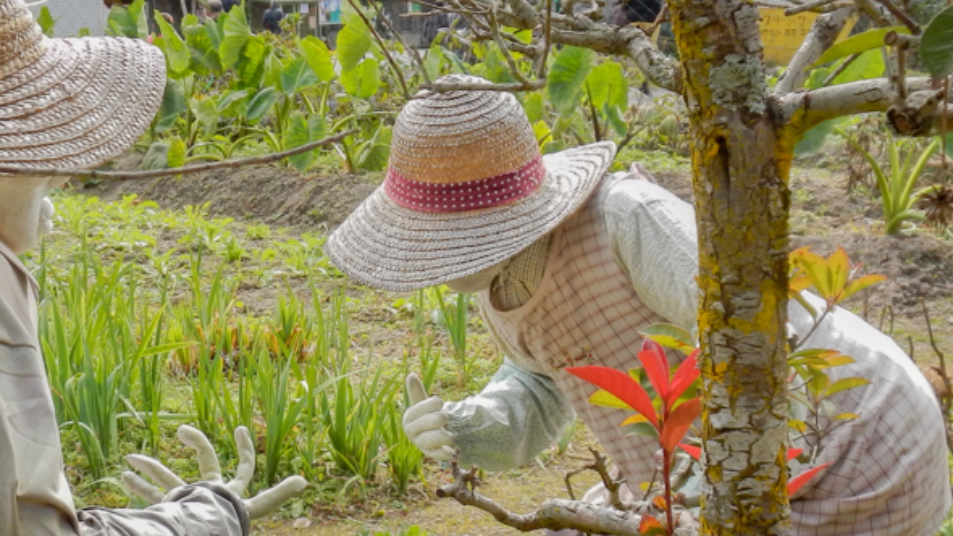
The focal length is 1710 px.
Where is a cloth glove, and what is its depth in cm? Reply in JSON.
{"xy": [210, 472], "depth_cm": 205.0}
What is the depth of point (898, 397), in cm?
189.7
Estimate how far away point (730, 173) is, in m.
1.233
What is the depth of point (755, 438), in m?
1.266
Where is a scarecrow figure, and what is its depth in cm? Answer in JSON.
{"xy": [596, 310], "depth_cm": 199.9}
